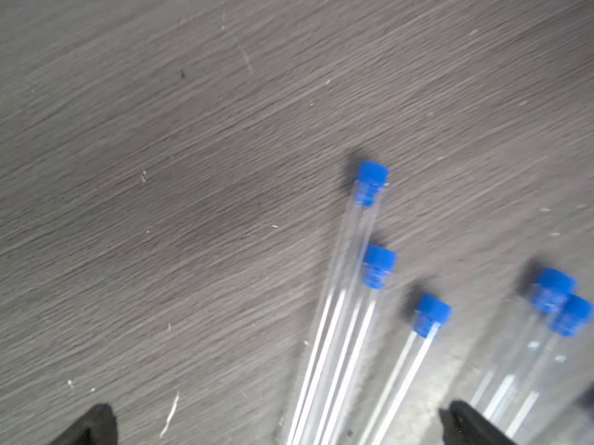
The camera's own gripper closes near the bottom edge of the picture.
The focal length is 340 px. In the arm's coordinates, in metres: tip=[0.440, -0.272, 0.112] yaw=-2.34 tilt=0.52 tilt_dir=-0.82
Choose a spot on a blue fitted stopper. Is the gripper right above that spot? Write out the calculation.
Blue fitted stopper: pixel (380, 258)
Spot straight below the gripper: (261, 342)
Error right in the picture ≈ 0.062 m
Error up in the picture ≈ 0.044 m
Picture right, in the arm's axes = (cos(yaw), sin(yaw)) = (cos(-2.34), sin(-2.34)) = (-0.696, -0.718)
Picture up, in the arm's axes = (-sin(yaw), cos(yaw)) = (0.718, -0.696)
Move = error right · picture right + error up · picture up = 0.062 · (-0.696, -0.718) + 0.044 · (0.718, -0.696) = (-0.012, -0.075) m
Target = tip + move = (0.440, -0.272) + (-0.012, -0.075) = (0.428, -0.347) m
Distance to move = √((-0.012)² + (-0.075)²) = 0.076 m
Lined up (within 0.02 m)? 0.076 ≥ 0.02, so no
